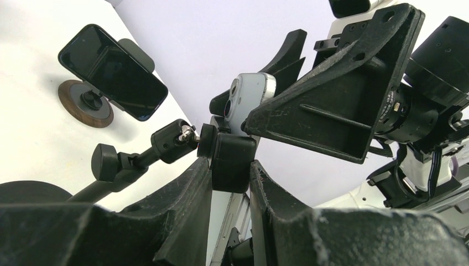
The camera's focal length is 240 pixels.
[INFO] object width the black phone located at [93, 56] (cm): 7.1
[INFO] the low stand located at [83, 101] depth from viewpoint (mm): 384
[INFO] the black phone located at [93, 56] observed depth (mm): 338
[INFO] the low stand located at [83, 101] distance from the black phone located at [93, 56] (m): 0.085
